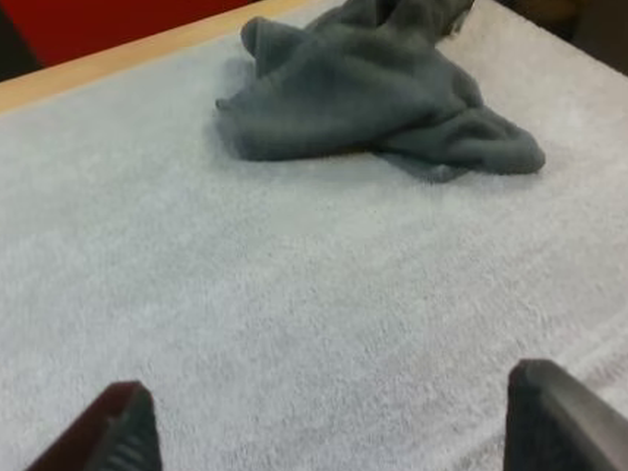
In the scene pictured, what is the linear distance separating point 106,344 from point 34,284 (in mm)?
70

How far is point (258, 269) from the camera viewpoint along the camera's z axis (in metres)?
0.57

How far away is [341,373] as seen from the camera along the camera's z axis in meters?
0.52

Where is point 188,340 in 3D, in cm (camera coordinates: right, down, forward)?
(-7.5, 6.2, 52.8)

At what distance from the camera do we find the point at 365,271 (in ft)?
1.90

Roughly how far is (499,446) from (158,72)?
419 millimetres

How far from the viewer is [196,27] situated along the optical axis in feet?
2.62

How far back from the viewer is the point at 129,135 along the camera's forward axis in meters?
0.67

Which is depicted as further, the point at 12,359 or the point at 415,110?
the point at 415,110

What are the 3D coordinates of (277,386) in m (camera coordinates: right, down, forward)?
(-0.021, 0.086, 0.507)

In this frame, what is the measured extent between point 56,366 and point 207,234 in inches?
5.46

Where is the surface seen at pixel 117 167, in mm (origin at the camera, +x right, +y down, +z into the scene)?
(-142, -49, 642)

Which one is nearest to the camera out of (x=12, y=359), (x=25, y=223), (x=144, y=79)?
(x=12, y=359)

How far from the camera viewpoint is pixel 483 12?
2.738 feet

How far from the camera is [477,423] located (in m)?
0.50

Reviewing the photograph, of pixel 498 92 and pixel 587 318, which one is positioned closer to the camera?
pixel 587 318

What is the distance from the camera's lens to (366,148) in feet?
2.21

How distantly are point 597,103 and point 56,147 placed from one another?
16.98 inches

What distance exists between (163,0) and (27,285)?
2.051ft

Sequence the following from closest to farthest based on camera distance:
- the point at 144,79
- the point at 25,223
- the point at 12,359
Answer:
the point at 12,359 → the point at 25,223 → the point at 144,79

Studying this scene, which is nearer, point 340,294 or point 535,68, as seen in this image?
point 340,294

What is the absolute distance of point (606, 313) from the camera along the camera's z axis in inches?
22.18

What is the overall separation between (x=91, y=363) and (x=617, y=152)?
1.384 feet
